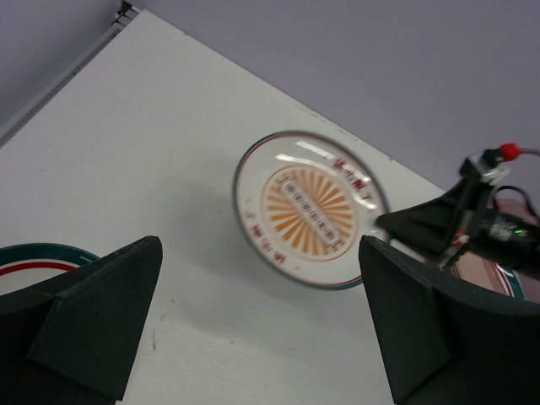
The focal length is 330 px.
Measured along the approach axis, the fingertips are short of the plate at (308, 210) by 0.15 meters.
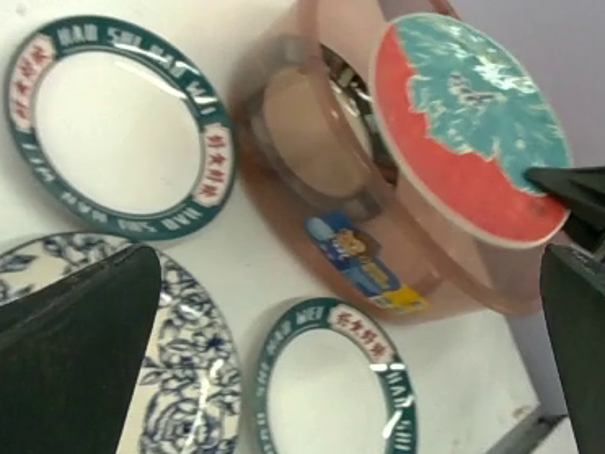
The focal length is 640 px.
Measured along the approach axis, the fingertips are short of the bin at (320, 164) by 0.27 meters.
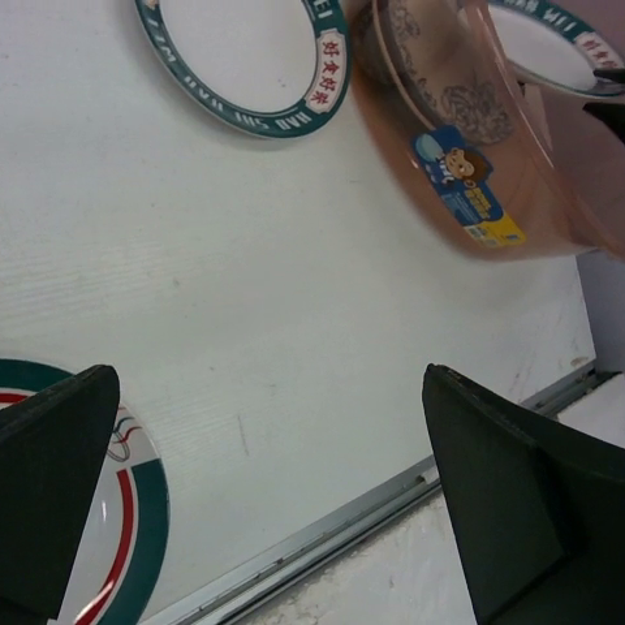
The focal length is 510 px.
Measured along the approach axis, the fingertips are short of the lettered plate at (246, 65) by 0.33 meters.
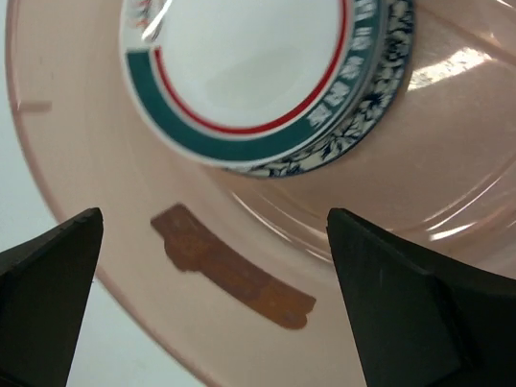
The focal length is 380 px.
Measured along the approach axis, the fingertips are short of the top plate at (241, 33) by 0.21 meters.
